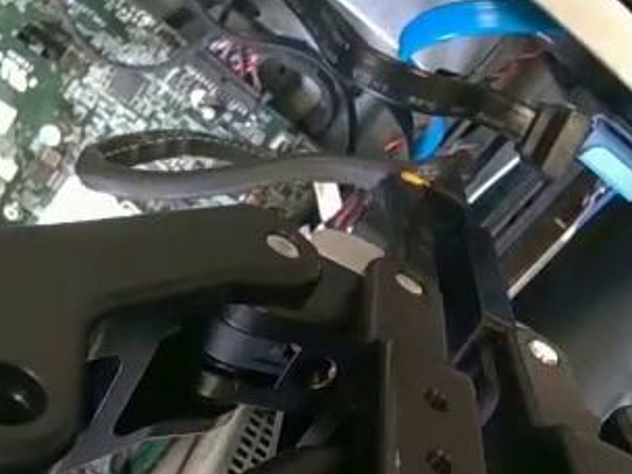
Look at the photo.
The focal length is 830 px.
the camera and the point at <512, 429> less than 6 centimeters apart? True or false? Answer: false
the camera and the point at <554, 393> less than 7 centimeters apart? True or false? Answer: false
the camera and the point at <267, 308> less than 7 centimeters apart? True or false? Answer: false
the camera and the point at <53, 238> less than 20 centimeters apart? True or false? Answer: true
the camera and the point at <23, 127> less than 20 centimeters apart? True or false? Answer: false
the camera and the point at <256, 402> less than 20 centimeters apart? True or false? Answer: true
